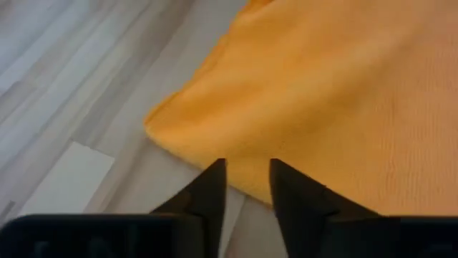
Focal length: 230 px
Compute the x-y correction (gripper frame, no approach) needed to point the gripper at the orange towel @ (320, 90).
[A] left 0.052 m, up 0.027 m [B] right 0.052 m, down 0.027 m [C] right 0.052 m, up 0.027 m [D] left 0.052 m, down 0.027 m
C
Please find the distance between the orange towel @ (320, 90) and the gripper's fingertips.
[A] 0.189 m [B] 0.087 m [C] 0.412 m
B
